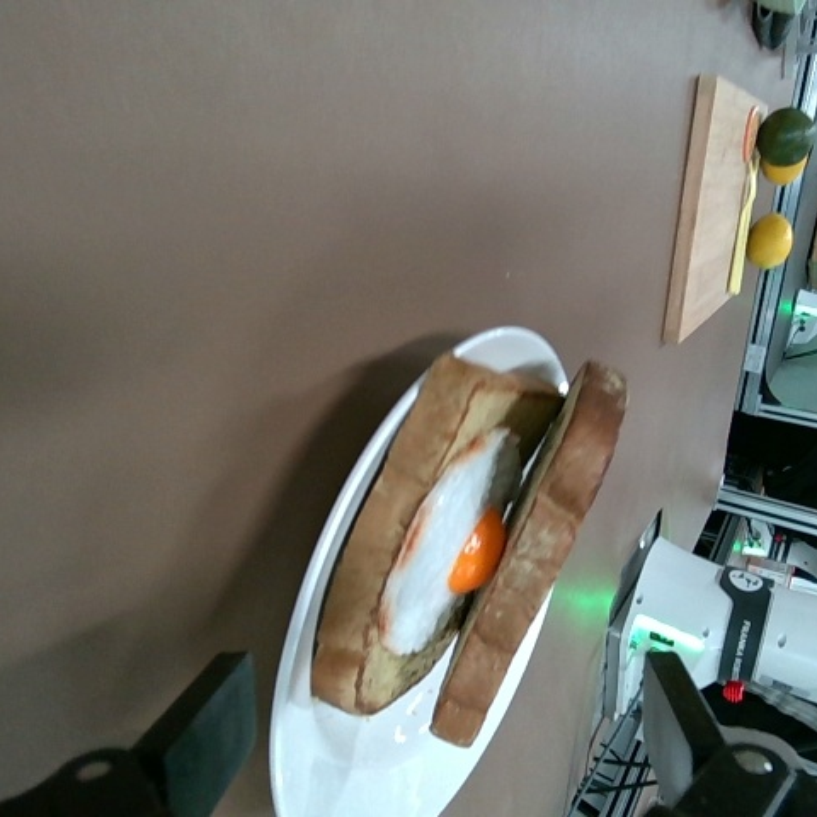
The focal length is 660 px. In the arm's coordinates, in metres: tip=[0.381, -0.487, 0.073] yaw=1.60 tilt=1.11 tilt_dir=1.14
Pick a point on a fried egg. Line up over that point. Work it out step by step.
Fried egg: at (474, 554)
Spot straight below the gripper: (226, 566)
Offset right in the picture ~ 0.058 m
Offset up in the picture ~ -0.018 m
Picture right, in the arm's axes = (cos(yaw), sin(yaw)) = (cos(1.60), sin(1.60)) = (-0.029, 1.000)
Picture up, in the arm's axes = (-sin(yaw), cos(yaw)) = (-1.000, -0.029)
Move = offset right * picture right + offset up * picture up = 0.058 * (-0.029, 1.000) + (-0.018) * (-1.000, -0.029) = (0.016, 0.059) m
Target = tip + move = (0.381, -0.487) + (0.016, 0.059) = (0.397, -0.428) m
Length of the move = sqrt(0.016**2 + 0.059**2) = 0.061 m
Lined up to begin with (within 0.02 m)? 0.061 >= 0.02, so no
